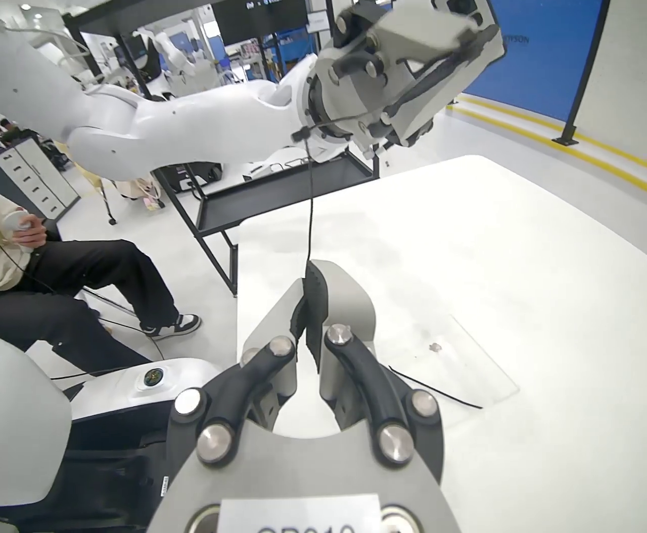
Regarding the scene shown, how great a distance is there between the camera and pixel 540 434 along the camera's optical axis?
0.688 ft

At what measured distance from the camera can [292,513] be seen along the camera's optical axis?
0.046 metres

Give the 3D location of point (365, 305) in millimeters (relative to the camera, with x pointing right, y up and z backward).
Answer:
(18, -15, -91)

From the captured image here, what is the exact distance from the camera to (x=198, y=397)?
0.067m

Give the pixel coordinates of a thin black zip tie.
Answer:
(311,223)

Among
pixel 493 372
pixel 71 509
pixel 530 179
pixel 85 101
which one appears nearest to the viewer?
pixel 493 372

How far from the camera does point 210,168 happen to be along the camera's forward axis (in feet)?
5.816

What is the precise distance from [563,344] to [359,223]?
0.331 m

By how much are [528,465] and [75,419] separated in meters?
0.797

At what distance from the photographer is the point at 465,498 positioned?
0.194 metres

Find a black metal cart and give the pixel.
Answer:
(282, 193)

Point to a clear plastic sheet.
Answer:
(479,353)

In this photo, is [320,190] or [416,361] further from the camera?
[320,190]

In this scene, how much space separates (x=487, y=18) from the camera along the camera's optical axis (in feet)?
0.491

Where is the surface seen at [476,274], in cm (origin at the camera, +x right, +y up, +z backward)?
(22.9, -1.1, -34.0)

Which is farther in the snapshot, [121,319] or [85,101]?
[121,319]

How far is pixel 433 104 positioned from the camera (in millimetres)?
113

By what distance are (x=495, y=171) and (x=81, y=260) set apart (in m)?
1.142

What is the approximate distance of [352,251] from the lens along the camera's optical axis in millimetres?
416

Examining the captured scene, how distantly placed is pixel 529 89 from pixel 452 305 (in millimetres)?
2301
